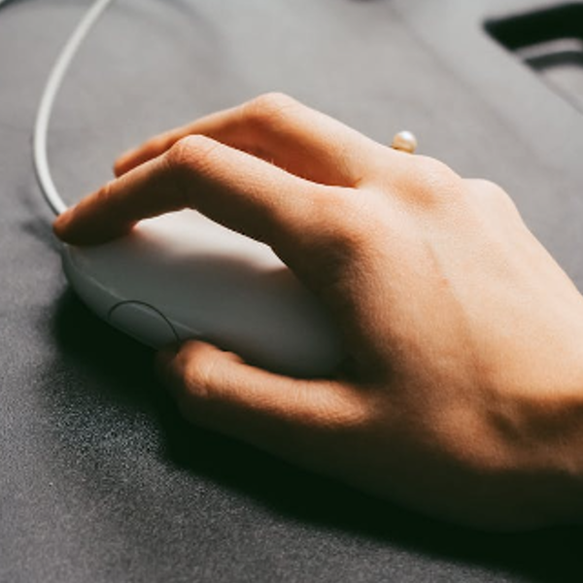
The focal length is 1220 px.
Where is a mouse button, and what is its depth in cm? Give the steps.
Pixel: (143, 324)
Opposite edges: (111, 309), (177, 339)
Size in the image = √((177 − 111)² + (339 − 309)²) = 72 px
Real size ≈ 2.2 cm
Depth = focal length × real size / size in the image = 1220 × 2.2 / 72 = 37.3 cm
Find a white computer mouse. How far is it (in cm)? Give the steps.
Pixel: (206, 293)
Opposite edges: (64, 247), (338, 338)
Size in the image = √((338 − 64)² + (338 − 247)²) = 289 px
Real size ≈ 8.7 cm
Depth = focal length × real size / size in the image = 1220 × 8.7 / 289 = 36.7 cm
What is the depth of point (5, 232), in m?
0.425
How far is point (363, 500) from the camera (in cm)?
34.9
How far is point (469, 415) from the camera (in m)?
0.336
